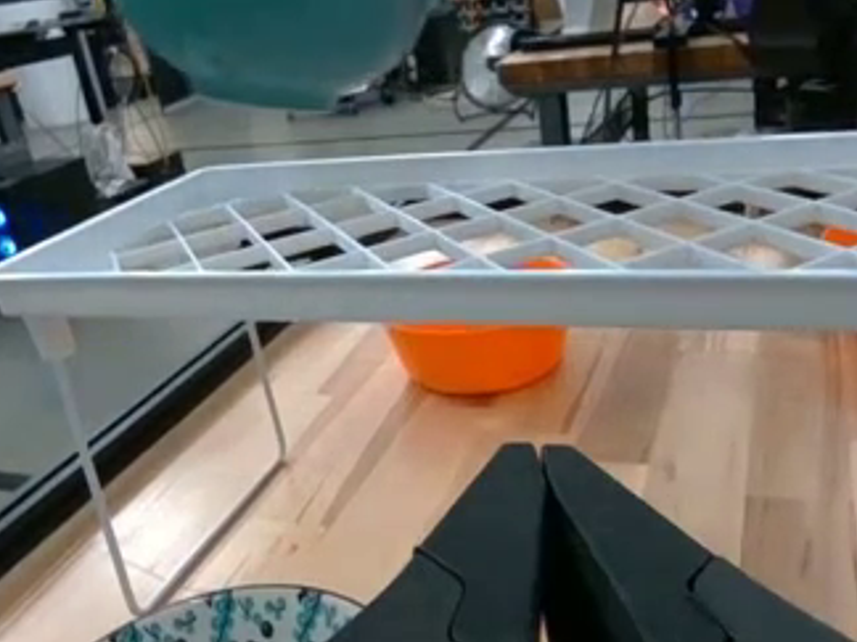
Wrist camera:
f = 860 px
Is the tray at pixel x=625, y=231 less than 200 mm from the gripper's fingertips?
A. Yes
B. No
A
